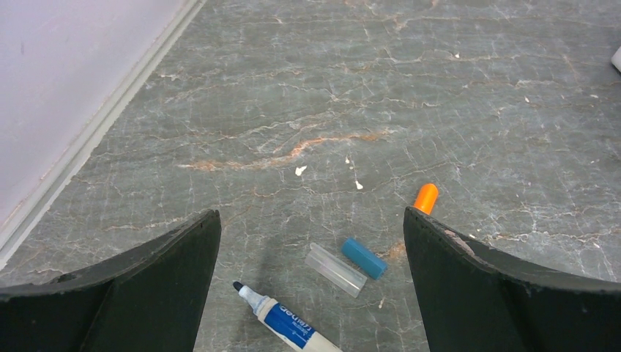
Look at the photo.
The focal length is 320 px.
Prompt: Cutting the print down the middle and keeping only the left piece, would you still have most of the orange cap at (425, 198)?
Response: No.

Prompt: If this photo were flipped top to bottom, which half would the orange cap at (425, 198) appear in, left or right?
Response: Right.

